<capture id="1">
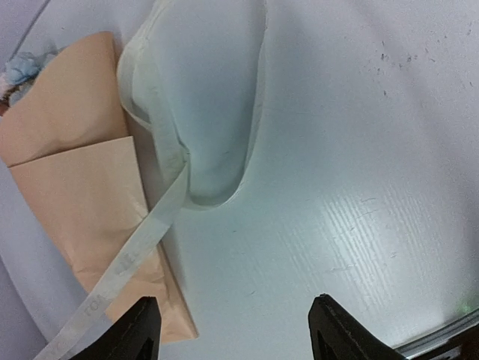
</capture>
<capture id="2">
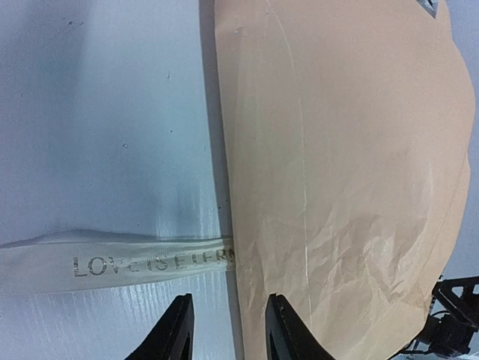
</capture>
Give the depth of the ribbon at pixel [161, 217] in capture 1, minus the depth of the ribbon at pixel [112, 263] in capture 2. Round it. 12 centimeters
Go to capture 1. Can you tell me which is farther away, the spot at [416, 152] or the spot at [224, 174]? The spot at [224, 174]
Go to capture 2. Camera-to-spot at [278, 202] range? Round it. Roughly 16 centimeters
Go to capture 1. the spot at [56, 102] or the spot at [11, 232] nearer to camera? The spot at [56, 102]
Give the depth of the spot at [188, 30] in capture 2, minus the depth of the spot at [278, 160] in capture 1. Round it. -11 centimeters
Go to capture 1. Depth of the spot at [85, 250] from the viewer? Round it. Roughly 25 centimeters
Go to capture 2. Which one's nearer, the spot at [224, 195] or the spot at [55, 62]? The spot at [55, 62]
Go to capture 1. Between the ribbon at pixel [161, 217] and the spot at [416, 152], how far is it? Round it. Roughly 24 centimeters
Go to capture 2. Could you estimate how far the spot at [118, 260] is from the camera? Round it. Roughly 11 centimeters
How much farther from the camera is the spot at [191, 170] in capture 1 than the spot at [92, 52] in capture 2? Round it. 16 centimeters
